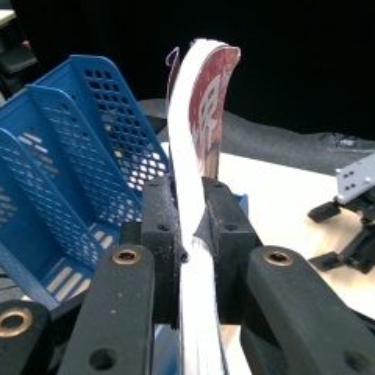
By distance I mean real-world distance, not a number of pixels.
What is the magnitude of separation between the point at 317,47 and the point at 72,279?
1.217 metres

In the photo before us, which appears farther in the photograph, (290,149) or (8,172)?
(290,149)

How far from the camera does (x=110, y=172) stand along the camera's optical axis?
0.452m

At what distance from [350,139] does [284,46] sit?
0.499m

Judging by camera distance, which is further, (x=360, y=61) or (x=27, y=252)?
(x=360, y=61)

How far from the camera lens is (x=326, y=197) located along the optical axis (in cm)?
56.5

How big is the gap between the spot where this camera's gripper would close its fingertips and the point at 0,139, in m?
0.326

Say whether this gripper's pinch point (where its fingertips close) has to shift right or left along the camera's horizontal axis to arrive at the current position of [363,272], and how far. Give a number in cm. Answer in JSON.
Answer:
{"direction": "right", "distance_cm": 20.7}

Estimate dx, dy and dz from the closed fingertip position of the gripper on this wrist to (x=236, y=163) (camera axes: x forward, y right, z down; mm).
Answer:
(541, 93, -53)

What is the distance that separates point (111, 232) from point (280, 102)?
1.196 m

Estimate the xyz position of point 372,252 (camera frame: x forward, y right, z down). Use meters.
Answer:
(0.412, 0.212, 0.075)

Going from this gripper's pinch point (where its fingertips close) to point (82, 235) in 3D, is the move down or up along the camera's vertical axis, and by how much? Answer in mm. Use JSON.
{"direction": "down", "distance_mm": 54}

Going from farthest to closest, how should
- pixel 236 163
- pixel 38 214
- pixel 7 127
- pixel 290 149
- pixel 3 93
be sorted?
pixel 3 93
pixel 290 149
pixel 236 163
pixel 38 214
pixel 7 127

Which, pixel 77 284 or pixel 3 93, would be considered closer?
pixel 77 284

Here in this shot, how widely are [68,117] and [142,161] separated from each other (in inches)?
6.26

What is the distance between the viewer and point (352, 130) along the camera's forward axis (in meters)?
1.488

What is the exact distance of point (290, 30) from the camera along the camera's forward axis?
4.241 ft

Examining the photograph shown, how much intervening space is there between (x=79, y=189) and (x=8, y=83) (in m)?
1.926

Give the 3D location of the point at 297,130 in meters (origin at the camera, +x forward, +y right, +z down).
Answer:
(1.611, 0.498, -0.262)

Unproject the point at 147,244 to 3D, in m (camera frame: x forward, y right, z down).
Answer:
(0.081, -0.010, 0.014)

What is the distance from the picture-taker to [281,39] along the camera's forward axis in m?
1.332

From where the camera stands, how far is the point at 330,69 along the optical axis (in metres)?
1.338

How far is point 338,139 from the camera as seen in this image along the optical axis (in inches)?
60.37

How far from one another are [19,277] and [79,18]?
1.301 metres

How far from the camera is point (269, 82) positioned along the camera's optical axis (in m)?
1.490

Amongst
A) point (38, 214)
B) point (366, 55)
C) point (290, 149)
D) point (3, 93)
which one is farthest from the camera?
point (3, 93)

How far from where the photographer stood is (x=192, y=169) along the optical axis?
0.334 feet
